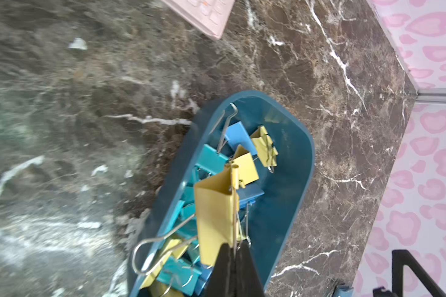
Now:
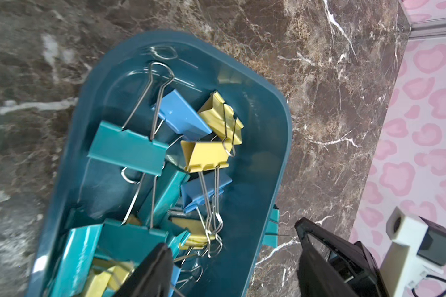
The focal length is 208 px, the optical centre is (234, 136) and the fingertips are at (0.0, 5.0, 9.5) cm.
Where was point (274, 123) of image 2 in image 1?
[301, 155]
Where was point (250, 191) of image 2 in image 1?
[276, 206]
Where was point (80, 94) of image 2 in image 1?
[194, 120]
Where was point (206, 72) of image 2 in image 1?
[258, 112]
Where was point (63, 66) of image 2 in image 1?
[178, 99]
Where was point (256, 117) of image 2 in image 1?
[287, 148]
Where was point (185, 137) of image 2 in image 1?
[237, 154]
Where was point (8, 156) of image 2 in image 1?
[139, 149]
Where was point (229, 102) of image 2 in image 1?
[270, 134]
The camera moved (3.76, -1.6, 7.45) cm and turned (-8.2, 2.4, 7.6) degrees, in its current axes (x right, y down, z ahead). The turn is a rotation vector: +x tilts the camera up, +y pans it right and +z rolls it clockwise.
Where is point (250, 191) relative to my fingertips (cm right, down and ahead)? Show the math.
In image 1: (276, 206)
Lens distortion: small, but non-square pixels can throw off triangulation
Depth ≈ 21.3 cm
Right of the camera ≈ 1.6 cm
Down from the camera ≈ 5.3 cm
Offset = (right, down, depth) - fingertips = (1.6, 5.3, 21.3) - (0.0, 5.0, 9.5) = (1.6, 0.3, 11.8) cm
Between the fingers? no
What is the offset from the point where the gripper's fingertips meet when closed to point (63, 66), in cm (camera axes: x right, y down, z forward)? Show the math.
In image 1: (178, 99)
Lens distortion: small
Corrected for the turn = (178, 99) rotated by (8.2, -2.4, -7.6) degrees = (160, 75)
Disparity in x = 160 - 63 = 97 px
Pixels from centre = 160 - 234 = -74 px
Depth = (focal length * move right - pixels from centre * move ahead) / disparity = (208 * 3.76 - (-74) * 7.45) / 97 = (782.08 - (-551.3)) / 97 = 1333.38 / 97 = 13.7 cm
Right of the camera ≈ -11.3 cm
Down from the camera ≈ -4.4 cm
Offset = (right, down, depth) - fingertips = (-11.3, -4.4, 13.7) - (0.0, 5.0, 9.5) = (-11.3, -9.4, 4.2) cm
Between the fingers? no
